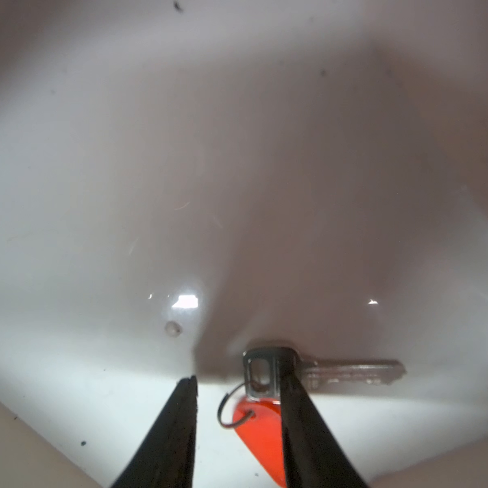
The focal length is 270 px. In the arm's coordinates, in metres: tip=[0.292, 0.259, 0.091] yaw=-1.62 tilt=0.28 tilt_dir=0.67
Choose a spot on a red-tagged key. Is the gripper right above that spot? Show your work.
Red-tagged key: pixel (260, 371)
Going straight down, the gripper lands at: (238, 384)
Gap right in the image ~ 0.009 m
Gap up in the image ~ 0.007 m
Image right, in the arm's axes = (cos(yaw), sin(yaw)) = (cos(-1.62), sin(-1.62)) = (-0.049, -0.999)
Image up, in the arm's axes = (-sin(yaw), cos(yaw)) = (0.999, -0.049)
Move = gap right * image right + gap up * image up = 0.009 * (-0.049, -0.999) + 0.007 * (0.999, -0.049) = (0.007, -0.009) m
Goal = tip + move = (0.292, 0.259) + (0.007, -0.009) = (0.299, 0.250) m
Distance to move = sqrt(0.007**2 + (-0.009)**2) = 0.011 m
Lined up (within 0.02 m)? 0.011 < 0.02, so yes
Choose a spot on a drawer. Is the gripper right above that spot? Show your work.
Drawer: pixel (40, 236)
Going straight down, the gripper lands at: (238, 384)
Gap right in the image ~ -0.068 m
Gap up in the image ~ 0.050 m
Image right, in the arm's axes = (cos(yaw), sin(yaw)) = (cos(-1.62), sin(-1.62)) = (-0.049, -0.999)
Image up, in the arm's axes = (-sin(yaw), cos(yaw)) = (0.999, -0.049)
Move = gap right * image right + gap up * image up = -0.068 * (-0.049, -0.999) + 0.050 * (0.999, -0.049) = (0.053, 0.065) m
Goal = tip + move = (0.292, 0.259) + (0.053, 0.065) = (0.345, 0.324) m
Distance to move = sqrt(0.053**2 + 0.065**2) = 0.084 m
Lined up (within 0.02 m)? 0.084 >= 0.02, so no
